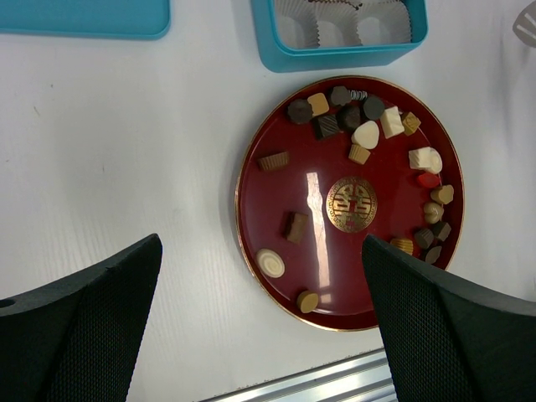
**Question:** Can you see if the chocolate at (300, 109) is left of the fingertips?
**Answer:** nope

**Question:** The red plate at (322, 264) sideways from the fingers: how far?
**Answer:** Best guess: 70 millimetres to the right.

